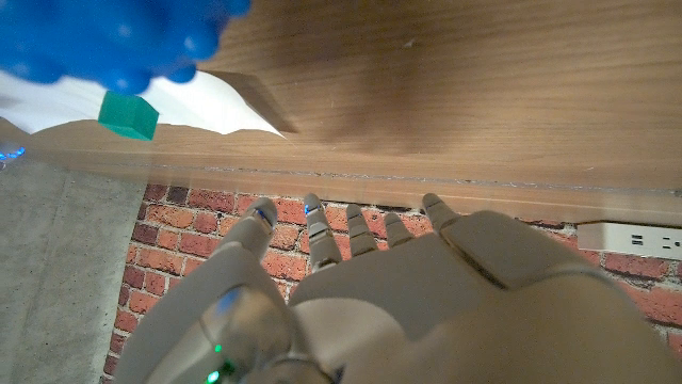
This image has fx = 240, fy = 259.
Q1. depth check: the spot at pixel (287, 196) vs the spot at pixel (140, 150), which is farther
A1. Between the spot at pixel (287, 196) and the spot at pixel (140, 150), the more distant from the lens is the spot at pixel (287, 196).

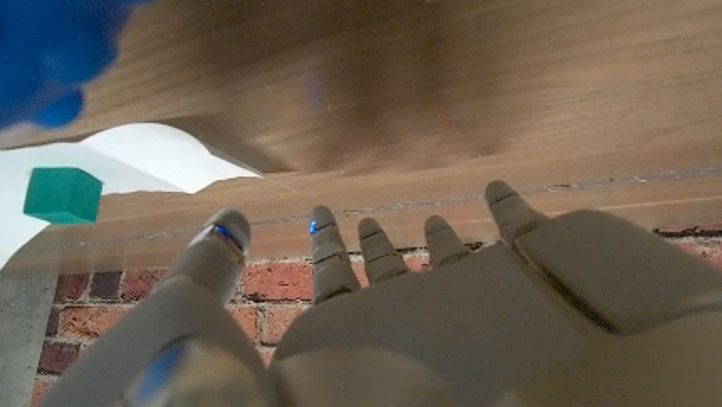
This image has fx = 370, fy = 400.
Q2. depth check: the spot at pixel (170, 246) vs the spot at pixel (274, 305), which is farther
A2. Between the spot at pixel (170, 246) and the spot at pixel (274, 305), the more distant from the lens is the spot at pixel (274, 305).

